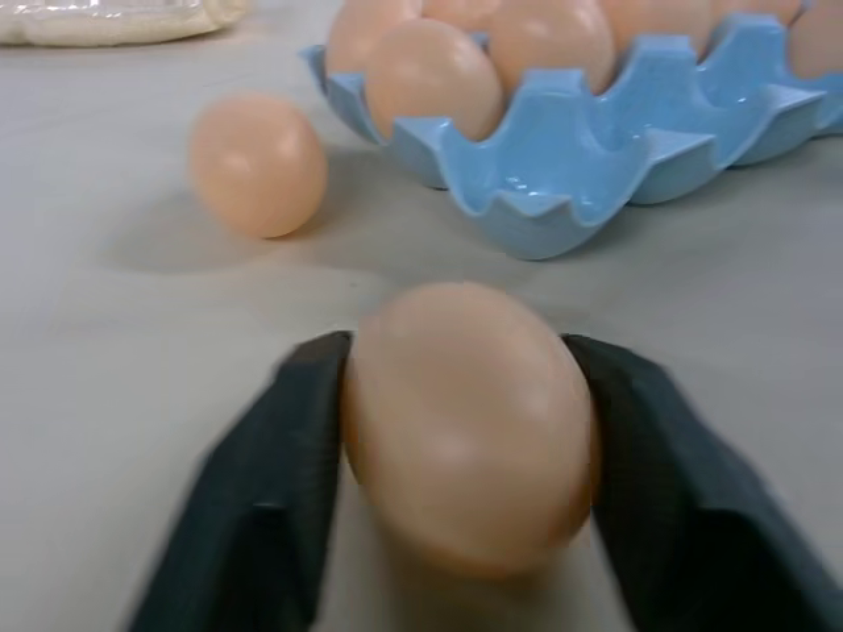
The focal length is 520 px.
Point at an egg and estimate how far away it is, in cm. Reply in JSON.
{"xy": [460, 420], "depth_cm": 7.4}
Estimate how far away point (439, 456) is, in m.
0.074
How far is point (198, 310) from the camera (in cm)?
14.2
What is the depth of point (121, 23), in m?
0.315
